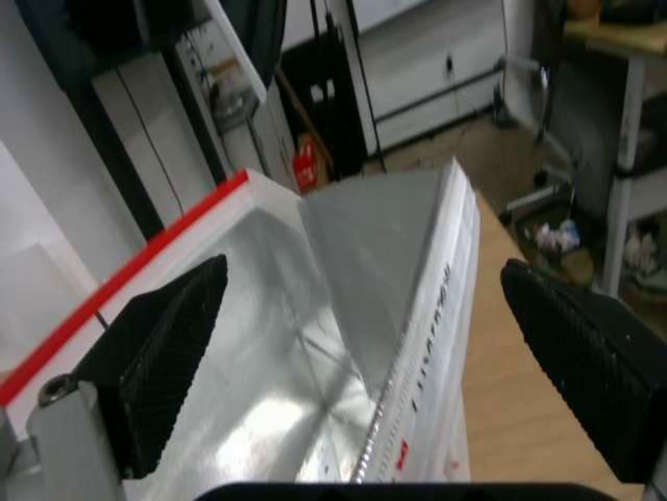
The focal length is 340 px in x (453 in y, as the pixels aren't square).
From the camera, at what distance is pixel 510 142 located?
229.2 centimetres

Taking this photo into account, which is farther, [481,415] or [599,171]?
[599,171]

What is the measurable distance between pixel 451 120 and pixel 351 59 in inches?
34.90

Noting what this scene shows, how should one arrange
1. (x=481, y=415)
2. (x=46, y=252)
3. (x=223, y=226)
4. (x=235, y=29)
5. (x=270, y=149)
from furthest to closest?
(x=270, y=149) → (x=235, y=29) → (x=46, y=252) → (x=481, y=415) → (x=223, y=226)

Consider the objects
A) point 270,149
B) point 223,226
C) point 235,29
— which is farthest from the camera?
point 270,149

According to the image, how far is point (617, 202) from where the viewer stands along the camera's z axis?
107.8cm

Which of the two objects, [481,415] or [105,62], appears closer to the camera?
[481,415]

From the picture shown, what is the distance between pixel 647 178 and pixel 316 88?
1.977 meters

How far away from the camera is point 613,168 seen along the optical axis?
1.054 metres

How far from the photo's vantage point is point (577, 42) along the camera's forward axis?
1.090 m

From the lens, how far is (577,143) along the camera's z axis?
3.768ft

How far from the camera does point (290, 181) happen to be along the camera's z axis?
2329mm

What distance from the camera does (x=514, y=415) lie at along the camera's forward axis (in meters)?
0.384

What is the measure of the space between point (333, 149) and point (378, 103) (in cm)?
44.4

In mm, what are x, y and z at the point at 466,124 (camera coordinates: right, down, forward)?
(1058, -783, 2689)

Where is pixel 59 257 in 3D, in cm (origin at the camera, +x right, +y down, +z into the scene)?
(-57.2, 0.5, 69.2)

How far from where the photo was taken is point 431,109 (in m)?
2.644

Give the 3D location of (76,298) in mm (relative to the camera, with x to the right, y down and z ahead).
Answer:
(-553, 70, 715)

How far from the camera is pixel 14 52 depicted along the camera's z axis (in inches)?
26.80

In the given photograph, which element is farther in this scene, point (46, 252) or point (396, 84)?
point (396, 84)

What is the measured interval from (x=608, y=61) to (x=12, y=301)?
1645 millimetres

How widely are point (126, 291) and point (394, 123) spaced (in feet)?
8.681

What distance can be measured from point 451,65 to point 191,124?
2.022 meters
